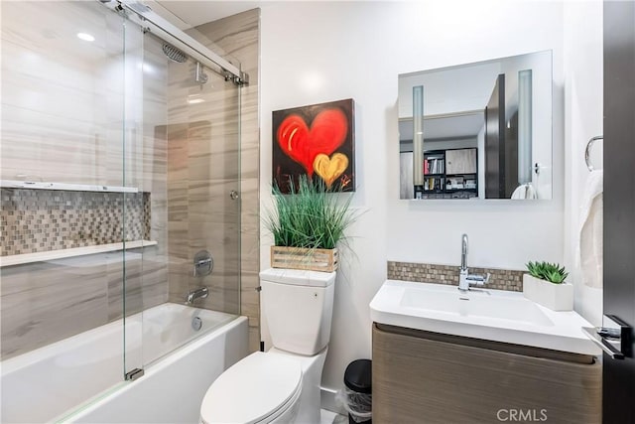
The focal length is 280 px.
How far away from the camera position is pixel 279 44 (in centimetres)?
184

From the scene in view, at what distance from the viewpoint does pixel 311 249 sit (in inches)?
62.4

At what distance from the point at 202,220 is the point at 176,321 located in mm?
644

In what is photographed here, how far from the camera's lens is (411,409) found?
3.58 feet

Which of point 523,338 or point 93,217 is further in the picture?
point 93,217

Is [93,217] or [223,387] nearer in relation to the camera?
[223,387]

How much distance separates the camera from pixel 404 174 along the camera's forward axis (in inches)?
60.2

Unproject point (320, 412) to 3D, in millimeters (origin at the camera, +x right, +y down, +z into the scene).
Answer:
(20, 1158, 1643)

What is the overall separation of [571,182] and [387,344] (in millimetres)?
1052

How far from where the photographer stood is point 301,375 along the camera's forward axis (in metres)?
1.27

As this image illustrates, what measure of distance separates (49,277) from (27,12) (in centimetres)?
136

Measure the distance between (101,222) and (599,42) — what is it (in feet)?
8.46

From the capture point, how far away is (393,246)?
5.17 ft

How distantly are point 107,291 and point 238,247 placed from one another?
82 centimetres

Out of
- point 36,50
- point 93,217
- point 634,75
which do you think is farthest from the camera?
point 93,217

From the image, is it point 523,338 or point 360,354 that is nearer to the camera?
point 523,338

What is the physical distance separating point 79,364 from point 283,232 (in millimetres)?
1275

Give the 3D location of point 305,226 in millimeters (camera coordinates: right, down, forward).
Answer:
(-70, 84, 1612)

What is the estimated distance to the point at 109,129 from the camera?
1.78 m

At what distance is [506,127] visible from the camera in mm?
1342

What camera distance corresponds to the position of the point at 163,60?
5.79ft

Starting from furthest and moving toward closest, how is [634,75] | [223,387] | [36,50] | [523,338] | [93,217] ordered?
[93,217], [36,50], [223,387], [523,338], [634,75]

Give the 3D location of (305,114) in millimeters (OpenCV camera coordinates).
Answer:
(-75, -587, 1717)
